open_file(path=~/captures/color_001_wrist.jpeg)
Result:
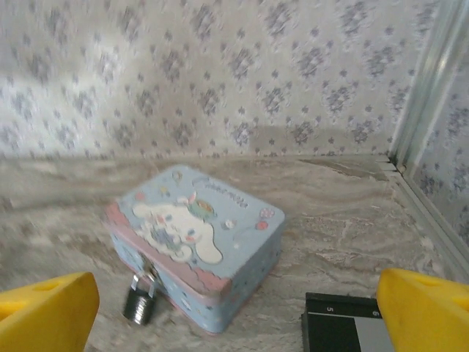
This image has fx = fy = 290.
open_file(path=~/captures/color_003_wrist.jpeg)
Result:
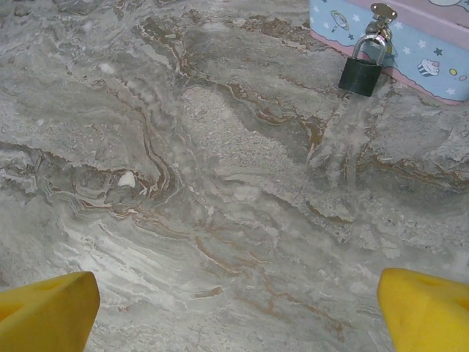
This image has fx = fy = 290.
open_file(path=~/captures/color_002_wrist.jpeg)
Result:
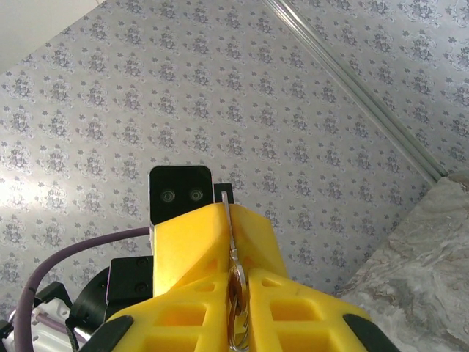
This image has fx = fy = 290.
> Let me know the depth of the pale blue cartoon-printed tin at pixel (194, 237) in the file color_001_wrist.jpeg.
about 28.7 cm
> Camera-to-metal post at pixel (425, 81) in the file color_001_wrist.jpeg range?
about 47.7 cm
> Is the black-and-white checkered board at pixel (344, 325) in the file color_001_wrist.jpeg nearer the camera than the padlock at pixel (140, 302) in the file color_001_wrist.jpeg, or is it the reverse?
the black-and-white checkered board
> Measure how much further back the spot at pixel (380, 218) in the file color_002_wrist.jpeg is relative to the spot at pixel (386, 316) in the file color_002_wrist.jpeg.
about 25.7 cm
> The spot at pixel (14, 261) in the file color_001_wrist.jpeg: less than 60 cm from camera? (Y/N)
Y
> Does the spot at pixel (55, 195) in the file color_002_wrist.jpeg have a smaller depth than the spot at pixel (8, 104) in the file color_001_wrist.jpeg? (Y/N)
N
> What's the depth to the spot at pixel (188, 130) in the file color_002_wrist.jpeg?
about 72.6 cm
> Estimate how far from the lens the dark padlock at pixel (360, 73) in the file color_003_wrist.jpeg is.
about 25.6 cm
